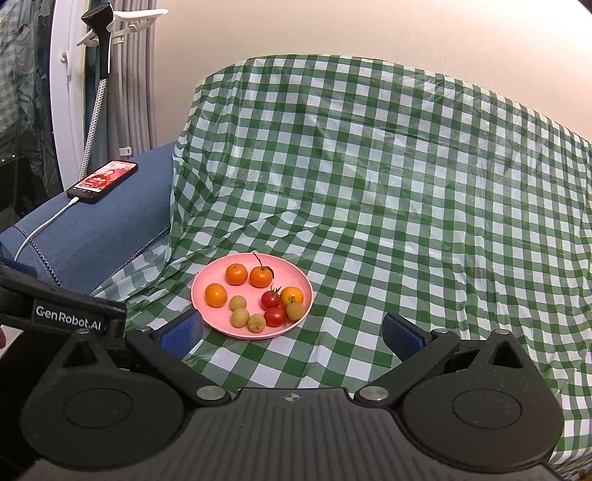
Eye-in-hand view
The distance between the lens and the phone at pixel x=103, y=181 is 408 mm.
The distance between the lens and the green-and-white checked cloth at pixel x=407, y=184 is 649 mm.
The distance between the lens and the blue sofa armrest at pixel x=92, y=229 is 354 mm.
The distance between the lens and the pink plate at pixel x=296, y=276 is 488 mm.
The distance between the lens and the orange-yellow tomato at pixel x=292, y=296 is 420 mm.
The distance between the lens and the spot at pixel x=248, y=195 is 692 mm.
